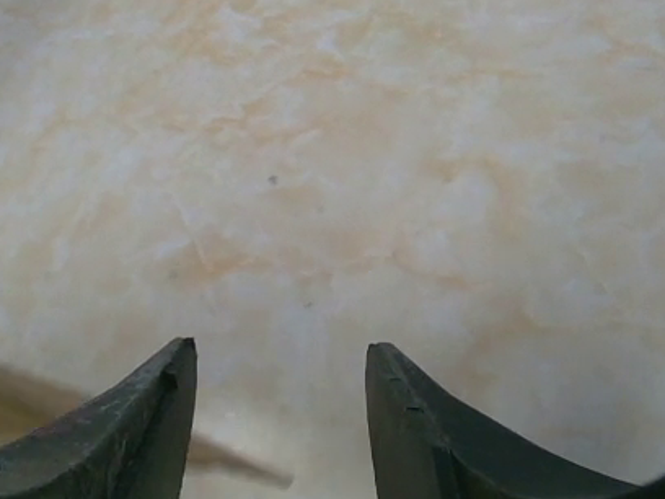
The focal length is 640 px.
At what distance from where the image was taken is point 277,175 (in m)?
0.345

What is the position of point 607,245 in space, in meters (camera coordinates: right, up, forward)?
(0.109, 0.001, 0.261)

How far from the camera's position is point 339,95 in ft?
1.157

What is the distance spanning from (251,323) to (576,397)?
14.8 centimetres

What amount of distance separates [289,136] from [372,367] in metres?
0.237

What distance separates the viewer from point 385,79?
34.5cm

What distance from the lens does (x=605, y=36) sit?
0.304 meters

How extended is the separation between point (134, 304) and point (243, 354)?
8.1 centimetres

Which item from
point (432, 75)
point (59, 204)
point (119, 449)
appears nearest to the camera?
point (119, 449)

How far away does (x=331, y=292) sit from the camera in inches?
11.82

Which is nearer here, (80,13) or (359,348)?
(359,348)

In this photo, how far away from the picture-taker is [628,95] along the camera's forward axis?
0.287 m

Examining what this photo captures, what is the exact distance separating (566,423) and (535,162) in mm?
115

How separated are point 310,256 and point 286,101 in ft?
0.341

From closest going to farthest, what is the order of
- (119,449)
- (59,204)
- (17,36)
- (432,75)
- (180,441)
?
1. (119,449)
2. (180,441)
3. (432,75)
4. (59,204)
5. (17,36)

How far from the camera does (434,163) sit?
31.0cm

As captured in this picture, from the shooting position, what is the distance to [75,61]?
0.476 m

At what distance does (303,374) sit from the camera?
287 mm

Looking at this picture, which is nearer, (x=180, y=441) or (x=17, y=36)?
(x=180, y=441)

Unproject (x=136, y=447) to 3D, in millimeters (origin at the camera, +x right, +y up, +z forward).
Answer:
(-28, -28, 88)

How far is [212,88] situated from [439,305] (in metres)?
0.211

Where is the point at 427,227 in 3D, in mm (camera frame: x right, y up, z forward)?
(43, 10, 296)
